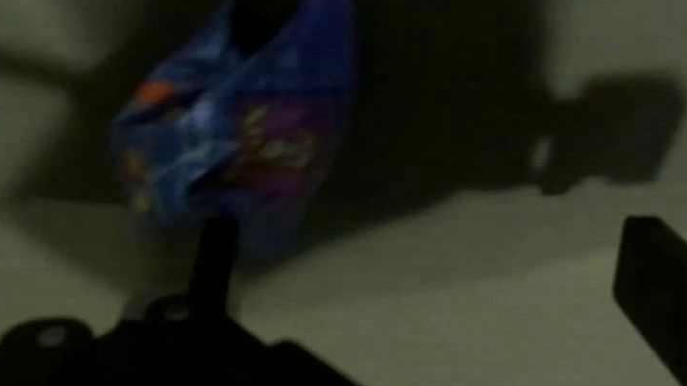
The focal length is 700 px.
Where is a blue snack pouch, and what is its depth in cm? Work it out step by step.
Pixel: (231, 124)
Opposite edges: (159, 64), (339, 146)
Size in pixels = sqrt((339 - 159)^2 + (146 - 64)^2) = 198 px
Real size ≈ 4.3 cm
Distance from the camera = focal length * real size / size in pixels = 700 * 4.3 / 198 = 15.2 cm
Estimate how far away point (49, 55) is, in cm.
16.6
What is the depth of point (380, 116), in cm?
18.2
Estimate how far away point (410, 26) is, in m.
0.165
